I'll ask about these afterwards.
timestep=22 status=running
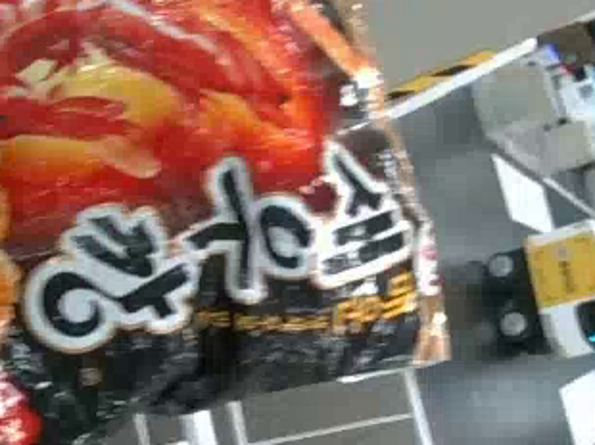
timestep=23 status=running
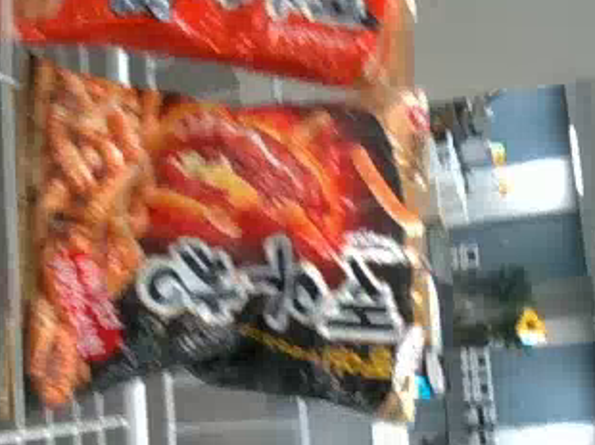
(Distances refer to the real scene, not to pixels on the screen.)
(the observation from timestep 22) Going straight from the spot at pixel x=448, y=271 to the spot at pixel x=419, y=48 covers 2.0 meters.
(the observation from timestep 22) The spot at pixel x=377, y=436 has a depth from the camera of 0.9 meters.
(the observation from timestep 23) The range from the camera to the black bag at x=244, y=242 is 0.4 meters.
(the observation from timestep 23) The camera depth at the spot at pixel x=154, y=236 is 0.4 meters.
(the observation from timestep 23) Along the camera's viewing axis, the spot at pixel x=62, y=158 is 0.4 meters out.
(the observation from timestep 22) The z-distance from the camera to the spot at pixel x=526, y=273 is 4.1 meters.
